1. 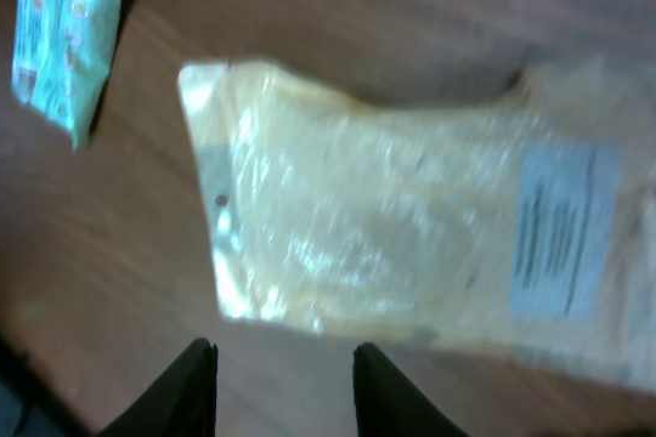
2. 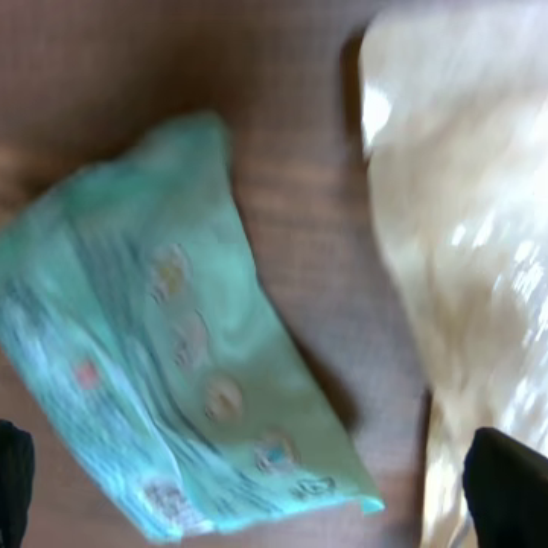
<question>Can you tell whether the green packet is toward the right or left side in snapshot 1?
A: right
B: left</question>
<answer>B</answer>
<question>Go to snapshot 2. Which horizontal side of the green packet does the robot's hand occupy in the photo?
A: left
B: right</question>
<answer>B</answer>
